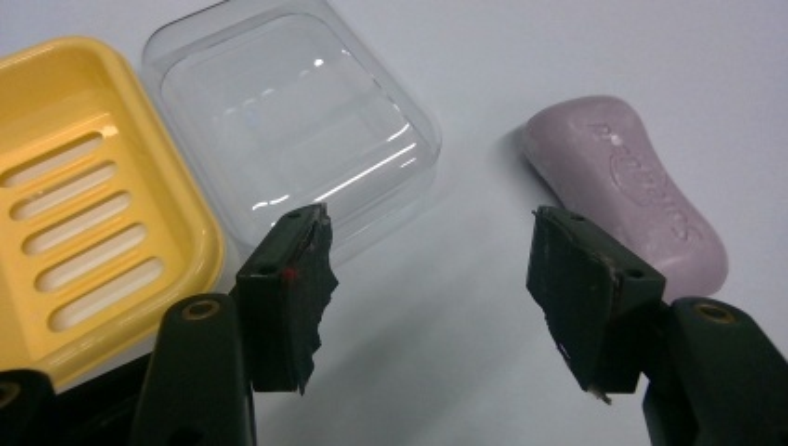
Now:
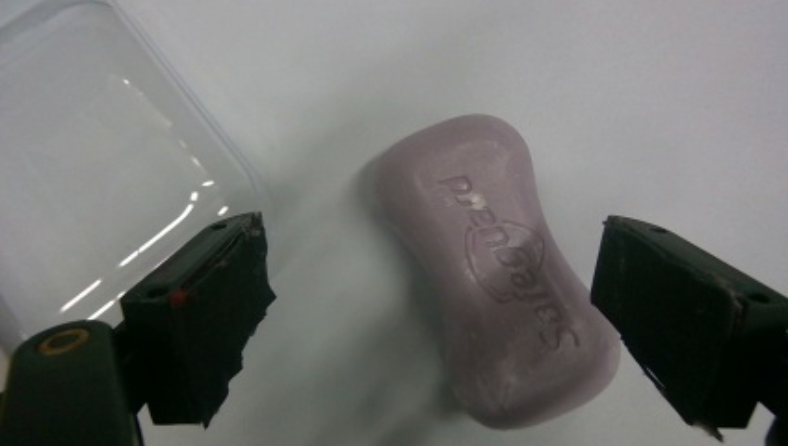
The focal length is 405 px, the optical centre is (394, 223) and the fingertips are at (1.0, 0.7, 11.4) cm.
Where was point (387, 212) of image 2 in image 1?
[541, 151]
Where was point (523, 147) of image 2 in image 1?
[639, 115]
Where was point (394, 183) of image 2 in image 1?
[550, 128]
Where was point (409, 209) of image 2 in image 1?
[564, 143]
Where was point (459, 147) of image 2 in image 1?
[599, 106]
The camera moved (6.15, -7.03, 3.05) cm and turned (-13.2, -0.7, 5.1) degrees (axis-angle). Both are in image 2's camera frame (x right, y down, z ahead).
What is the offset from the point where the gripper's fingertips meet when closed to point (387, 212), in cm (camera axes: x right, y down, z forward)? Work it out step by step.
In image 1: (541, 151)
Lens distortion: small
Corrected for the turn = (541, 151) rotated by (13.2, 0.7, -5.1) degrees = (546, 34)
Shift in y = 34 - 212 = -178 px
Pixels from centre = 34 - 223 = -189 px
Depth = (focal length · move down - pixels from centre · move ahead) / shift = (405 · (-7.03) - (-189) · 3.05) / (-178) = (-2847.15 - (-576.45)) / (-178) = -2270.7 / (-178) = 12.8 cm
Right of the camera = (x - centre x) · depth / focal length = (387 - 394) · 12.8 / 405 = -0.2 cm
Down from the camera = (y - centre y) · depth / focal length = (212 - 223) · 12.8 / 405 = -0.3 cm
Offset = (right, down, depth) - fingertips = (-0.2, -0.3, 12.8) - (1.0, 0.7, 11.4) = (-1.2, -1.0, 1.4) cm
Between the fingers? no
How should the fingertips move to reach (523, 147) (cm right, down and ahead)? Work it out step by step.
In image 1: (639, 115)
Lens distortion: small
Corrected for the turn = (639, 115) rotated by (13.2, 0.7, -5.1) degrees = (655, -20)
Shift in y = -20 - 147 = -167 px
Pixels from centre = -20 - 223 = -243 px
Depth = (focal length · move down - pixels from centre · move ahead) / shift = (405 · (-7.03) - (-243) · 3.05) / (-167) = (-2847.15 - (-741.15)) / (-167) = -2106 / (-167) = 12.6 cm
Right of the camera = (x - centre x) · depth / focal length = (523 - 394) · 12.6 / 405 = 4.0 cm
Down from the camera = (y - centre y) · depth / focal length = (147 - 223) · 12.6 / 405 = -2.4 cm
Offset = (right, down, depth) - fingertips = (4.0, -2.4, 12.6) - (1.0, 0.7, 11.4) = (3.0, -3.1, 1.2) cm
Between the fingers? no
